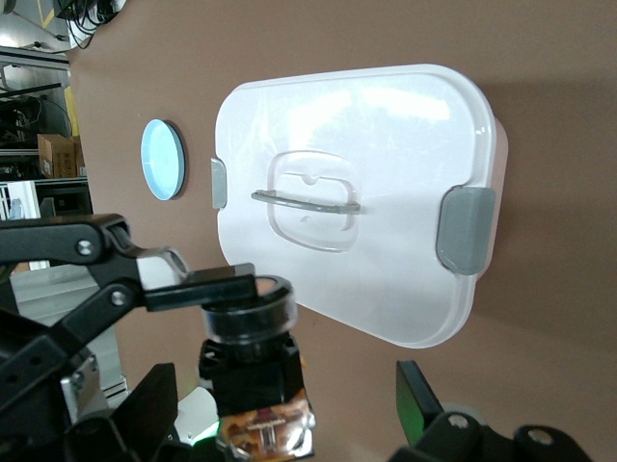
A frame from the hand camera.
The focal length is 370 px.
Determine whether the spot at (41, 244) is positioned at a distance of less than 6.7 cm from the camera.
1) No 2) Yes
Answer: 1)
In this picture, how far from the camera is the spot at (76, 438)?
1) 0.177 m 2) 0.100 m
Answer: 2)
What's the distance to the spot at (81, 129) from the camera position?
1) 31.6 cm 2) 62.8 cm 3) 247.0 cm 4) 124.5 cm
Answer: 4)
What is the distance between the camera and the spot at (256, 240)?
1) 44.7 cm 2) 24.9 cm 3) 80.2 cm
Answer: 1)
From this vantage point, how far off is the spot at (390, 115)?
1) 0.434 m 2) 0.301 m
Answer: 2)
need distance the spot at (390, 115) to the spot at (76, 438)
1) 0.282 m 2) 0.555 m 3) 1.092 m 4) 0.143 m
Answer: 1)
